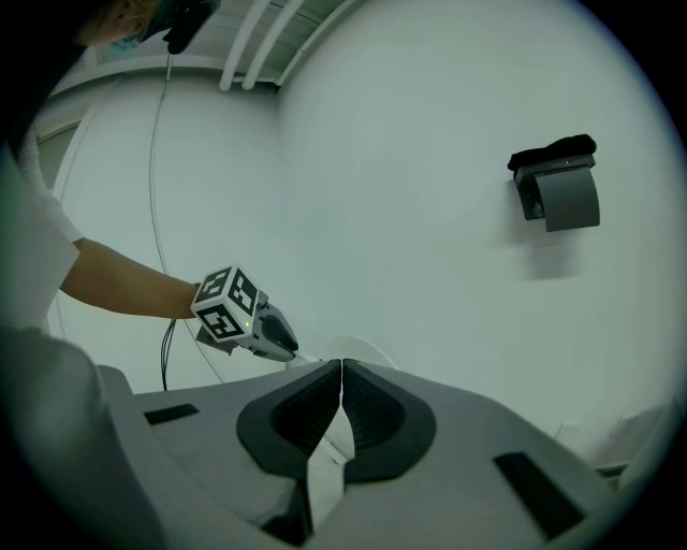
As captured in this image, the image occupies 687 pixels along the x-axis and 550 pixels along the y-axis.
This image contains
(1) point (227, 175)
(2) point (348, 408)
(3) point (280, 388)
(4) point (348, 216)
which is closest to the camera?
(3) point (280, 388)

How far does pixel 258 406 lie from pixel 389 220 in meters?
0.570

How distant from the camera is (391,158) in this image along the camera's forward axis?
0.466m

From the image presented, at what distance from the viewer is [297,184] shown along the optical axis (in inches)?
35.30

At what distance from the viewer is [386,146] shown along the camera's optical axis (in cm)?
46.4

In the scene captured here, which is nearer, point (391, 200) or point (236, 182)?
point (391, 200)

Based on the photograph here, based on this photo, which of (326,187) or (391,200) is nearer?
(391,200)

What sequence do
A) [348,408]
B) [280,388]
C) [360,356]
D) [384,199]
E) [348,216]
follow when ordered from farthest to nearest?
[348,216] → [384,199] → [360,356] → [348,408] → [280,388]

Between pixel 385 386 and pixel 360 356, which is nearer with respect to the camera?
pixel 385 386

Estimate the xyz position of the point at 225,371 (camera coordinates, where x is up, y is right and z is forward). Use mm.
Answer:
(-474, -587, 638)

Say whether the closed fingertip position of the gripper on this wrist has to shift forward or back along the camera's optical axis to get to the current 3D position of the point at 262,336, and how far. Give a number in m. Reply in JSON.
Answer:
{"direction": "forward", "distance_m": 0.133}

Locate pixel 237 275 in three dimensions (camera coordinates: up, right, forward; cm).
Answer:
(0.1, -14.2, 19.6)

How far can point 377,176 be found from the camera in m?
0.523

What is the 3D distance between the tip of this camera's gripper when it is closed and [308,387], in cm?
3.9

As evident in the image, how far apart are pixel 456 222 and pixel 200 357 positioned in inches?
44.66

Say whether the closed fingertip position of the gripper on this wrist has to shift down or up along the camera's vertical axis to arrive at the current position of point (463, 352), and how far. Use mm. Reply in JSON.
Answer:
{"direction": "down", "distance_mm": 181}

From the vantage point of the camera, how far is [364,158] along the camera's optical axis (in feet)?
1.781

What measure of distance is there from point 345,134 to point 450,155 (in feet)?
1.561

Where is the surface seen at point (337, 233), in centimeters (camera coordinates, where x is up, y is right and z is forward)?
(19.6, -2.5, 72.6)

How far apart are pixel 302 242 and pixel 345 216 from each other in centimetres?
38.9

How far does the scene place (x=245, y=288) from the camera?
20.6 cm

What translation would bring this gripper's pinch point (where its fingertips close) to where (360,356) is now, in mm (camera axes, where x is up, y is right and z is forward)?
(-109, 42, 203)

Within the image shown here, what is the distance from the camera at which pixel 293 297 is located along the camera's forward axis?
0.952 metres

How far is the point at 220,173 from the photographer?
2.335 ft

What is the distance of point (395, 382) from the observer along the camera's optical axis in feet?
0.234

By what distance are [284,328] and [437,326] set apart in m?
0.446

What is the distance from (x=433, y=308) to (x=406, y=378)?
1.517 feet
